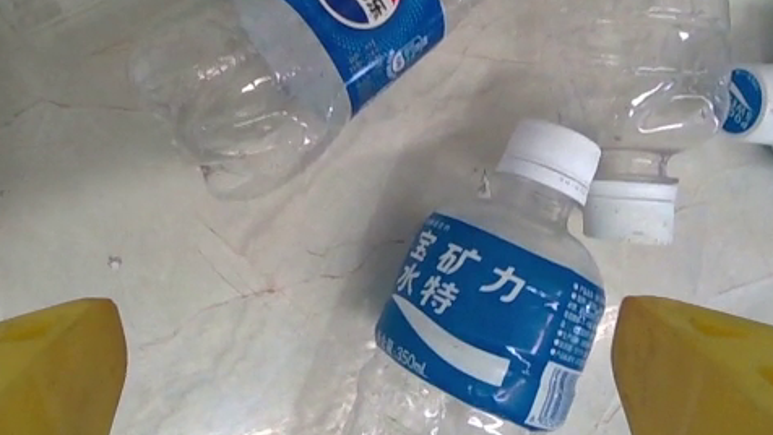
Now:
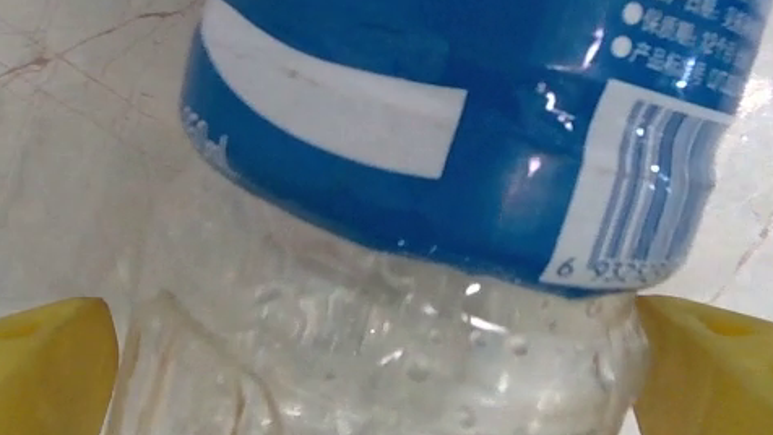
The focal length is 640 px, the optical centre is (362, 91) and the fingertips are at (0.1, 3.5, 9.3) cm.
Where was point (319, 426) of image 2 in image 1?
out of view
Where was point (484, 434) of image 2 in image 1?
out of view
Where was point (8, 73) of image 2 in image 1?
[253, 294]
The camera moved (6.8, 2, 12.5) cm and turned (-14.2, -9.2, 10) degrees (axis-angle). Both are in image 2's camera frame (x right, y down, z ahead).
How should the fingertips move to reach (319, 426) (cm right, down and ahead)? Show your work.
Match in image 1: out of view, so can't triangulate
Estimated depth ≈ 8.3 cm
Right of the camera = (x − centre x) × depth / focal length = (319 − 362) × 8.3 / 640 = -0.6 cm
Down from the camera = (y − centre y) × depth / focal length = (426 − 91) × 8.3 / 640 = 4.3 cm
Offset = (right, down, depth) − fingertips = (-0.6, 4.3, 8.3) − (0.1, 3.5, 9.3) = (-0.7, 0.8, -1.0) cm
Would the fingertips close on that exact spot? yes
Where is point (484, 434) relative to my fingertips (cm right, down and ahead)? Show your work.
Match in image 1: out of view, so can't triangulate
Estimated depth ≈ 8.1 cm
Right of the camera = (x − centre x) × depth / focal length = (484 − 362) × 8.1 / 640 = 1.5 cm
Down from the camera = (y − centre y) × depth / focal length = (434 − 91) × 8.1 / 640 = 4.3 cm
Offset = (right, down, depth) − fingertips = (1.5, 4.3, 8.1) − (0.1, 3.5, 9.3) = (1.4, 0.8, -1.2) cm
Would the fingertips close on that exact spot? yes
